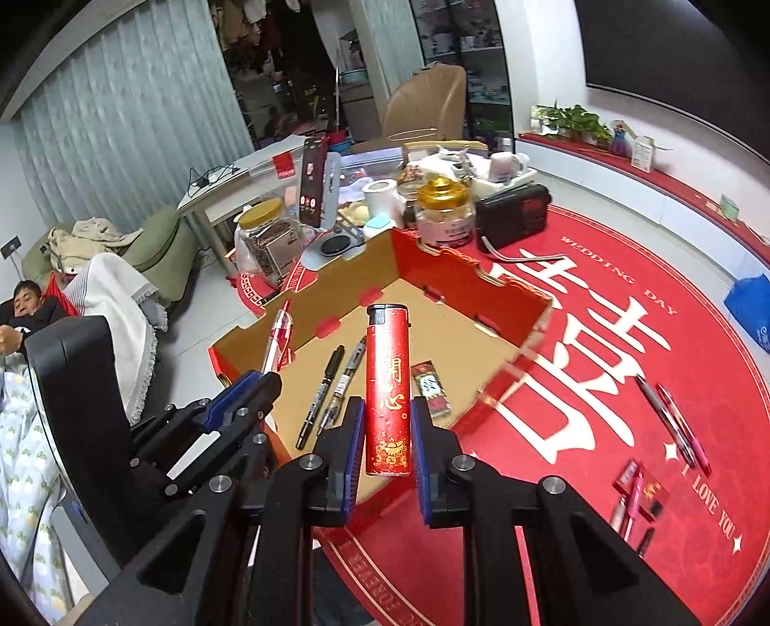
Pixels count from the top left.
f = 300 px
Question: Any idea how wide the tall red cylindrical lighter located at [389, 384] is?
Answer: about 0.7 inches

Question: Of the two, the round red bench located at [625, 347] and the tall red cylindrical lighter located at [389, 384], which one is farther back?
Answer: the round red bench

